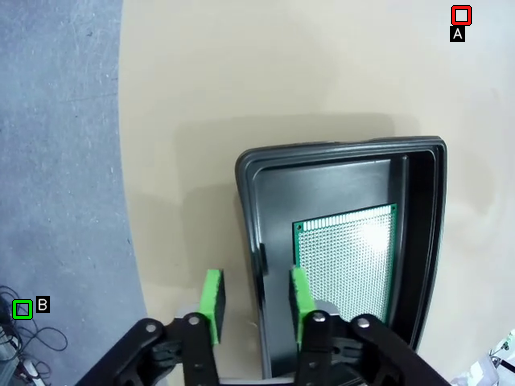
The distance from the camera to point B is 36.6 inches.
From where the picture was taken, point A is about 7.1 inches away.
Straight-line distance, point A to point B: 63.9 inches.
